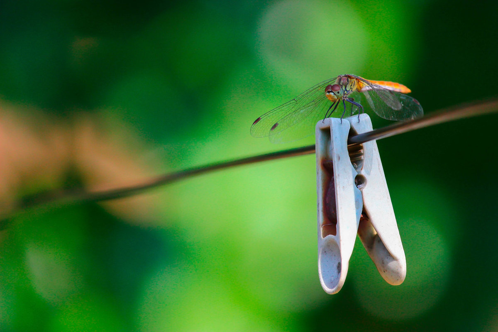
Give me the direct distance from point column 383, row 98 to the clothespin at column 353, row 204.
About 0.102 meters

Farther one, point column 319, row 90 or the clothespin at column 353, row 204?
Point column 319, row 90

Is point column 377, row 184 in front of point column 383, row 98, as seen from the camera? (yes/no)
Yes

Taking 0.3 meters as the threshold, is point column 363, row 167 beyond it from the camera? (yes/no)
No

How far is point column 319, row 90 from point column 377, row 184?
About 0.095 meters

